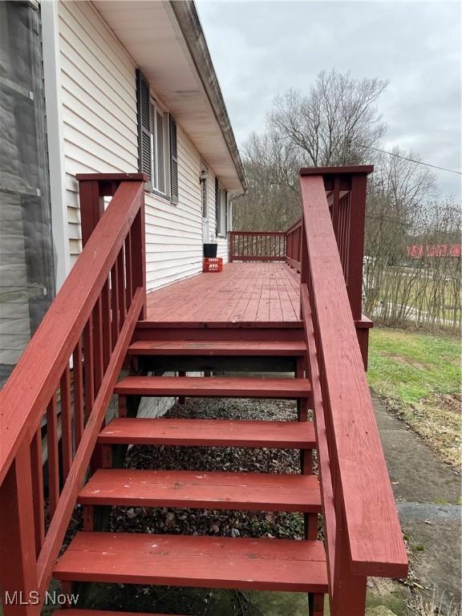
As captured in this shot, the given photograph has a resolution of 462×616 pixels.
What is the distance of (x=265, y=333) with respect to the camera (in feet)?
8.87

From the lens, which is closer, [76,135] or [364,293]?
[76,135]

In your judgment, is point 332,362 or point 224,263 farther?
point 224,263

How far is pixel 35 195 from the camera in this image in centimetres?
242

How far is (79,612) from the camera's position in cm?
160

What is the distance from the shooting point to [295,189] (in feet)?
67.5

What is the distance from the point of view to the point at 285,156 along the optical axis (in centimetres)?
2195

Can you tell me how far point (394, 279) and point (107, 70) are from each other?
33.9 feet

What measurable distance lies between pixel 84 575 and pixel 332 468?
1.09 m

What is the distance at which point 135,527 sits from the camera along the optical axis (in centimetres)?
258

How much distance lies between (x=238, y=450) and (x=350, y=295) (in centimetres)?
219

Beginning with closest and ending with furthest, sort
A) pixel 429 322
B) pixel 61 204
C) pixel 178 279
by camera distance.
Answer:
1. pixel 61 204
2. pixel 178 279
3. pixel 429 322

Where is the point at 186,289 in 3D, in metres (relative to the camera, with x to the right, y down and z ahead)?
(-0.58, -0.25, 5.09)

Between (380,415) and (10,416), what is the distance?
5182 mm

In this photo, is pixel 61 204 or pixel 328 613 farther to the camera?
pixel 61 204

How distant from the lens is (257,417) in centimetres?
521

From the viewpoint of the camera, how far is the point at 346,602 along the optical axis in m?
1.17

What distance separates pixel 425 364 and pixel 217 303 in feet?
19.3

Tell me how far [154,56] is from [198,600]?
4.62 metres

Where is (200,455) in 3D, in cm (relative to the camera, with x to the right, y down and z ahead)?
(-28, 139, 369)

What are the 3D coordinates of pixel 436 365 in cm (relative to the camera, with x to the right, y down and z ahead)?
(409, 114, 778)

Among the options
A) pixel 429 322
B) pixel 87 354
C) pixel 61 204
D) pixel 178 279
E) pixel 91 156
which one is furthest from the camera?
pixel 429 322

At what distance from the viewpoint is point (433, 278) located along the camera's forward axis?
10.9 metres
